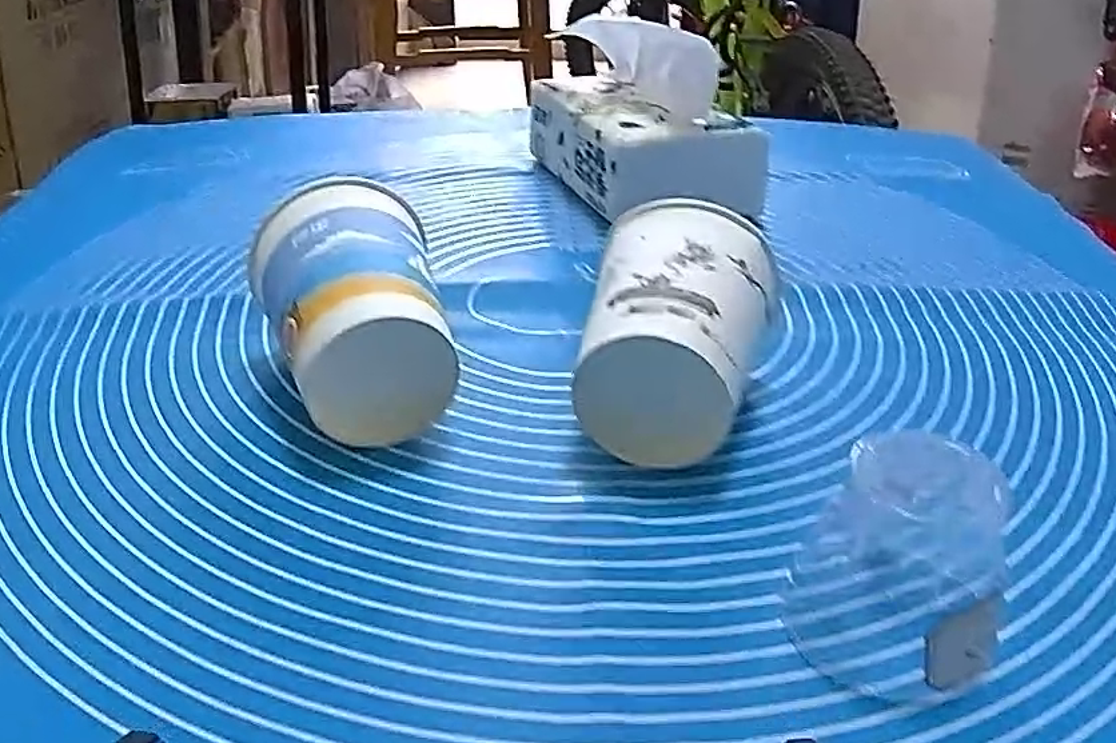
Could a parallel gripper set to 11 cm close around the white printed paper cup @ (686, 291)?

yes

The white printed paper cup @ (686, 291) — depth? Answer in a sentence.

The white printed paper cup @ (686, 291) has a depth from the camera of 30.1 cm.

